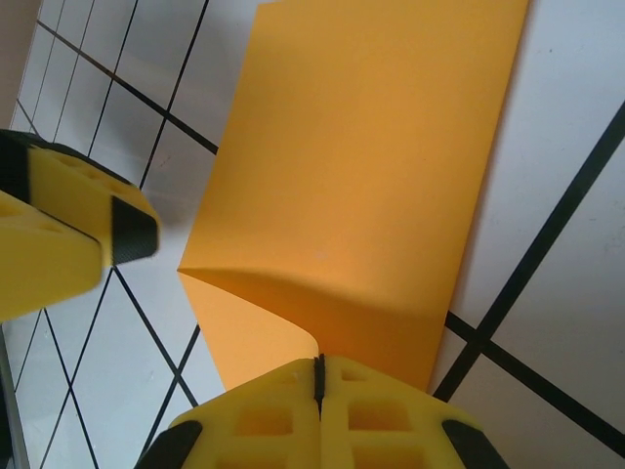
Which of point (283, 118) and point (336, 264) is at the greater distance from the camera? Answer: point (283, 118)
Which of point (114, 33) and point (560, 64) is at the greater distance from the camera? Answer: point (114, 33)
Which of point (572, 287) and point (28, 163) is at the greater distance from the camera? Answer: point (28, 163)
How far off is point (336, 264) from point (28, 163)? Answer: around 13.0 cm
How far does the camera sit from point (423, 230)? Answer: around 10.6 cm
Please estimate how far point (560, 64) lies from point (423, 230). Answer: around 5.0 cm
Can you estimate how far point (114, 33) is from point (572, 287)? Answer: around 33.3 cm
